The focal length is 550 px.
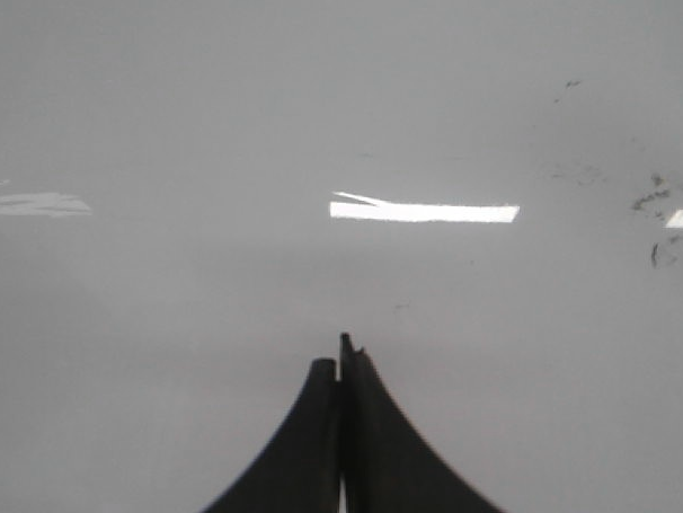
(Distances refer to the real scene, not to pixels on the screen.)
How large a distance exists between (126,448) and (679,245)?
37.8 cm

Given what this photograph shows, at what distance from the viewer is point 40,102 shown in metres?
0.374

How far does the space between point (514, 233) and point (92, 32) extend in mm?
307

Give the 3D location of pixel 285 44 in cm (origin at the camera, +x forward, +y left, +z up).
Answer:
(36.1, 3.6, 13.8)

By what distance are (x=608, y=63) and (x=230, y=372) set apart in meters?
0.310

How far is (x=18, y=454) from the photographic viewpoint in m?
0.386

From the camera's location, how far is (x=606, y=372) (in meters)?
0.349

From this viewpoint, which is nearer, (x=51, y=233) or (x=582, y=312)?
(x=582, y=312)

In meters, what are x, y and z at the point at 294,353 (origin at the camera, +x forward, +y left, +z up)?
(0.366, 0.031, -0.064)

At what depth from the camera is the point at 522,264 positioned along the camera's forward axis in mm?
353

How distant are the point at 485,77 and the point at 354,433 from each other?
31.6cm

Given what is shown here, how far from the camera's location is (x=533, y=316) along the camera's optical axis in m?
0.353

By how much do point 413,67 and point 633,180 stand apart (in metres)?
0.154

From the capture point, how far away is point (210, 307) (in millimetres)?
372

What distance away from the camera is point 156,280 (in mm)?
376

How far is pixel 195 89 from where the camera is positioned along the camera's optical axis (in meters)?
0.367

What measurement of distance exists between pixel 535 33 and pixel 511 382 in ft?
0.718

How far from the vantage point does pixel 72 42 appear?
370mm

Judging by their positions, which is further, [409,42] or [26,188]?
[26,188]

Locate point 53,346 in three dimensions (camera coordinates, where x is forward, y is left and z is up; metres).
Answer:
(0.383, 0.198, -0.062)

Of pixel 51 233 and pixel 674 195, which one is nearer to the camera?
pixel 674 195
